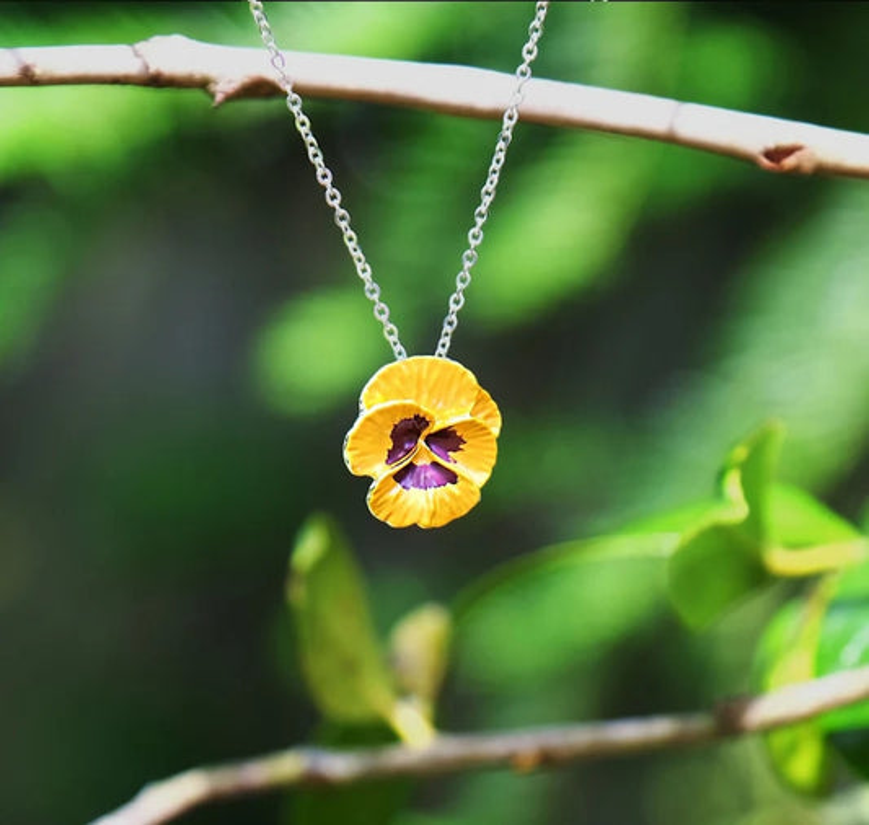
Question: I'd like the distance from the camera to the yellow enamel petal at (424, 385).
A) 31cm
B) 19cm
Answer: B)

Question: Which is nearer to us in this shot, the pendant at (423, 441) or the point at (840, 41)?
A) the point at (840, 41)
B) the pendant at (423, 441)
Answer: B)

Question: How much is the distance from the yellow enamel petal at (424, 385) to the point at (840, 41)?
A) 25cm
B) 11cm
C) 5cm
Answer: B)

